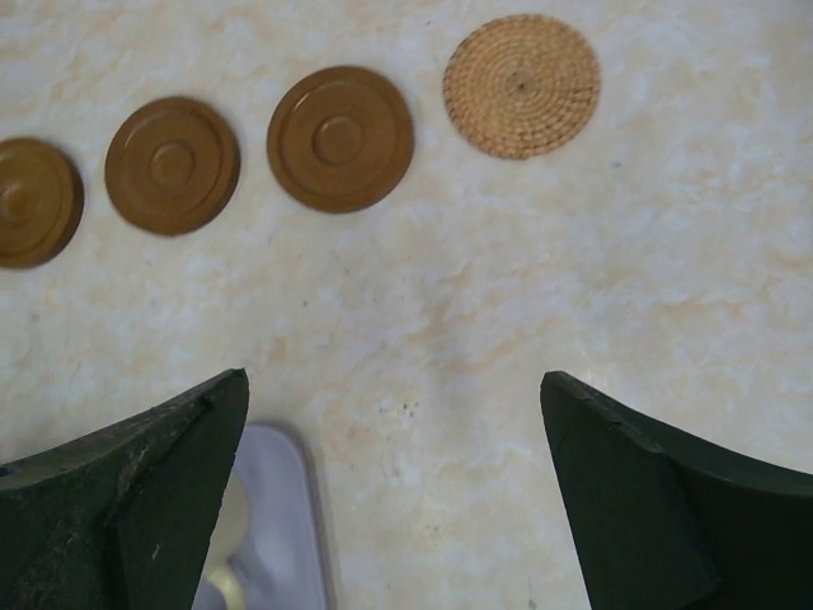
How much jaw opening does the dark wooden coaster seen at <173, 155> require? The dark wooden coaster seen at <173, 155>: about 10.7cm.
At what distance from the camera does the dark wooden coaster seen at <173, 155> appear? About 38.1cm from the camera.
